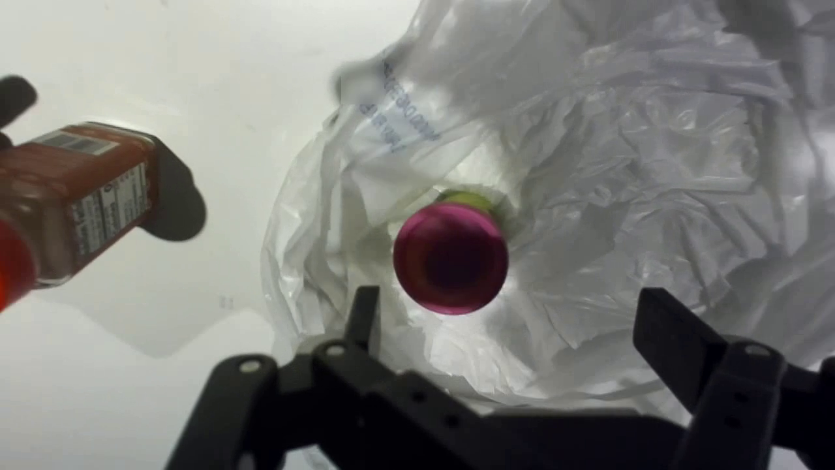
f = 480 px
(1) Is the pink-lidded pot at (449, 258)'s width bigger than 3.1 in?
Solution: no
